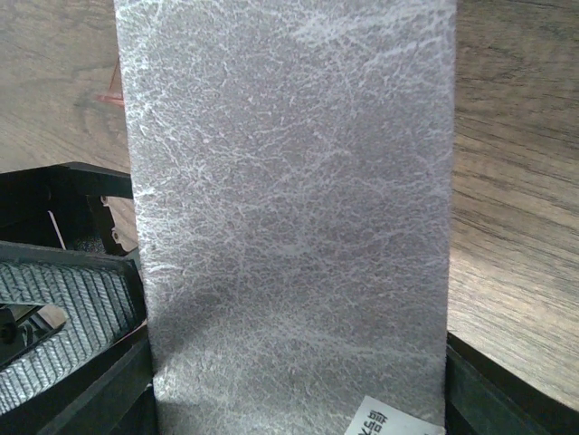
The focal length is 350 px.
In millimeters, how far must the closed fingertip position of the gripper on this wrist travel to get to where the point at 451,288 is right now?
119

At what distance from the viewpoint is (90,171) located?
0.530 ft

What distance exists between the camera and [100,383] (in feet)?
0.21

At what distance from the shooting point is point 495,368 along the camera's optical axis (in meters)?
0.07

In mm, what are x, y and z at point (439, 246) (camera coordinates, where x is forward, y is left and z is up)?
(69, -30, -6)

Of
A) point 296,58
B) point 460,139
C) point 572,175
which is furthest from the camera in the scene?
point 460,139

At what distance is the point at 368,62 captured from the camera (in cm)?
6.4

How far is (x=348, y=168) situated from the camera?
6.9cm

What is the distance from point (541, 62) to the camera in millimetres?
149

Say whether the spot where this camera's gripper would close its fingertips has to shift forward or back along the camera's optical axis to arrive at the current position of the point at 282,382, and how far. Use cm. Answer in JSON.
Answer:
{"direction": "back", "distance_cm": 1.7}

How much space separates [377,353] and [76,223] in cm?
15.5

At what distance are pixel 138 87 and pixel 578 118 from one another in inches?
6.64

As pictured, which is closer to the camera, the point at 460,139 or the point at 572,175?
the point at 572,175

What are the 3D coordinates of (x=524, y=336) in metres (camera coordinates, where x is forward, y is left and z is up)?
(0.165, -0.112, -0.056)

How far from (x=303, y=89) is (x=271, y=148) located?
1.3 centimetres

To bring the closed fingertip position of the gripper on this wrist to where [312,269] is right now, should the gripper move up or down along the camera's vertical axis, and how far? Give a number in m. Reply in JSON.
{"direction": "up", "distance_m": 0.024}

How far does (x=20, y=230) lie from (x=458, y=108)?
0.20 metres

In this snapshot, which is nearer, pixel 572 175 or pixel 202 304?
pixel 202 304

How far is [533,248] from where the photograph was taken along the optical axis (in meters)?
0.16

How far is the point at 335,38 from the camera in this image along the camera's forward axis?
65mm

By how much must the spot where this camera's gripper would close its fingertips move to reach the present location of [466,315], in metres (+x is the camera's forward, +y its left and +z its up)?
(0.083, -0.089, -0.016)

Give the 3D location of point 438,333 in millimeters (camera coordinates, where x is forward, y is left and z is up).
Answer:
(71, -31, -23)

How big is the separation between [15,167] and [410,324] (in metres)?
0.53

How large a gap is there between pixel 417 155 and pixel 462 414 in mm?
56

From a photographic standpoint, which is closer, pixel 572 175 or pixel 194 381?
pixel 194 381

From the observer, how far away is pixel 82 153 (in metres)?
0.35

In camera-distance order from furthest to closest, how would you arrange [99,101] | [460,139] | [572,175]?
[99,101] → [460,139] → [572,175]
